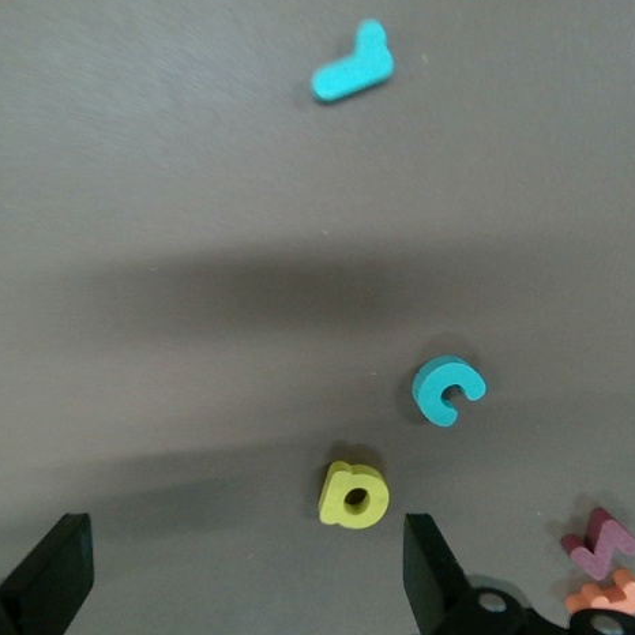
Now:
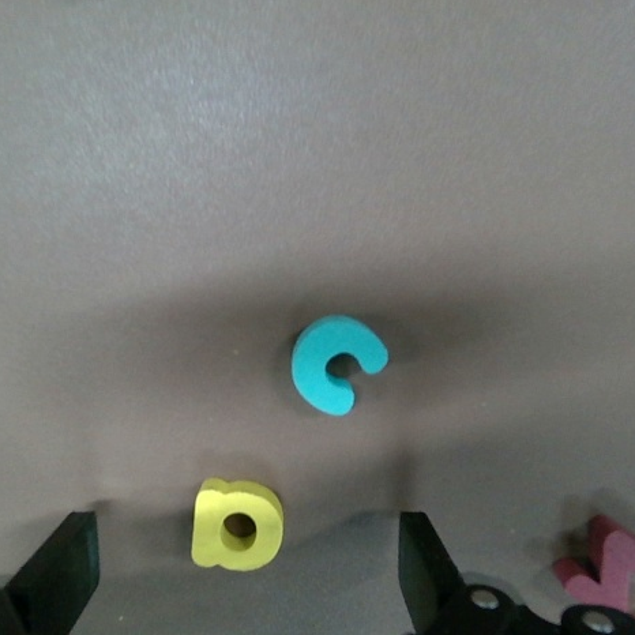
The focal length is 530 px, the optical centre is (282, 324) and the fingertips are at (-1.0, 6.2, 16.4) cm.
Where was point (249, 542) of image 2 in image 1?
[362, 509]
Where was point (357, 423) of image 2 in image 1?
[456, 431]
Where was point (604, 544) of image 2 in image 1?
[601, 528]
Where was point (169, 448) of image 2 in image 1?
[312, 437]
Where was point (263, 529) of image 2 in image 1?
[375, 501]
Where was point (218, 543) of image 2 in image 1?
[341, 508]
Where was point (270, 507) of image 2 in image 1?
[384, 486]
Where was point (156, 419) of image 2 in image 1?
[306, 415]
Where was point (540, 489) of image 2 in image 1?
[562, 486]
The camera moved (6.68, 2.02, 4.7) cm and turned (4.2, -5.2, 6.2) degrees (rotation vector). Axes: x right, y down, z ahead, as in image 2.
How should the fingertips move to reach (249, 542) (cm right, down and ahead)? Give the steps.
In image 1: (362, 509)
Lens distortion: small
Corrected for the turn = (362, 509) rotated by (-4.2, 5.2, -6.2) degrees = (438, 545)
Parallax in x = 438 - 249 = 189 px
Pixels from centre = 438 - 282 = 156 px
Depth = (focal length * move right - pixels from centre * move ahead) / parallax = (530 * 6.68 - 156 * 4.7) / 189 = (3540.4 - 733.2) / 189 = 2807.2 / 189 = 14.9 cm
Right of the camera = (x - centre x) * depth / focal length = (249 - 282) * 14.9 / 530 = -0.9 cm
Down from the camera = (y - centre y) * depth / focal length = (542 - 324) * 14.9 / 530 = 6.1 cm
Offset = (right, down, depth) - fingertips = (-0.9, 6.1, 14.9) - (-1.0, 6.2, 16.4) = (0.1, -0.1, -1.5) cm
Would the fingertips close on that exact spot? yes
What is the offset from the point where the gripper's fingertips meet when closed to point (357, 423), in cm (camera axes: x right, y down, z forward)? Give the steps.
In image 1: (456, 431)
Lens distortion: small
Corrected for the turn = (456, 431) rotated by (-4.2, 5.2, -6.2) degrees = (528, 453)
Parallax in x = 528 - 357 = 171 px
Pixels from centre = 528 - 282 = 246 px
Depth = (focal length * move right - pixels from centre * move ahead) / parallax = (530 * 6.68 - 246 * 4.7) / 171 = (3540.4 - 1156.2) / 171 = 2384.2 / 171 = 13.9 cm
Right of the camera = (x - centre x) * depth / focal length = (357 - 282) * 13.9 / 530 = 2.0 cm
Down from the camera = (y - centre y) * depth / focal length = (423 - 324) * 13.9 / 530 = 2.6 cm
Offset = (right, down, depth) - fingertips = (2.0, 2.6, 13.9) - (-1.0, 6.2, 16.4) = (3.0, -3.6, -2.5) cm
Would the fingertips close on that exact spot? no
